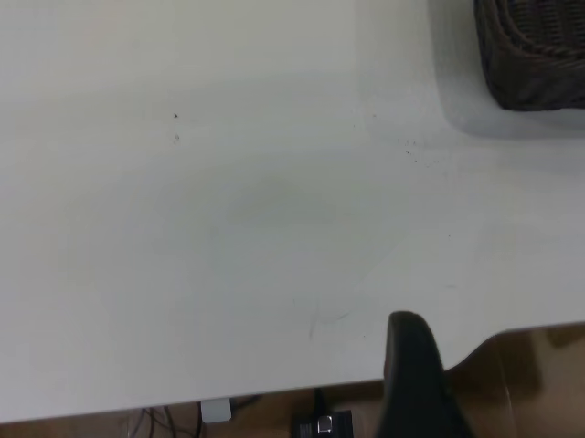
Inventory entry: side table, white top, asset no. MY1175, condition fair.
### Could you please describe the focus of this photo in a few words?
Slightly soft and a bit hazy

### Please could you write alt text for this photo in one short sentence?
A mostly bare white tabletop seen from above, with a dark woven basket at its edge.

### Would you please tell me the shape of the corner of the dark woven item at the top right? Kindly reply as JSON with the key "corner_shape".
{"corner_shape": "rounded"}

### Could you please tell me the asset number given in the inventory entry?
MY1175

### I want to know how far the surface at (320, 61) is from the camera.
49.4cm

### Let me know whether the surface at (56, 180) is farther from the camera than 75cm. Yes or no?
No

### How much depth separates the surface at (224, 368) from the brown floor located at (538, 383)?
83.7cm

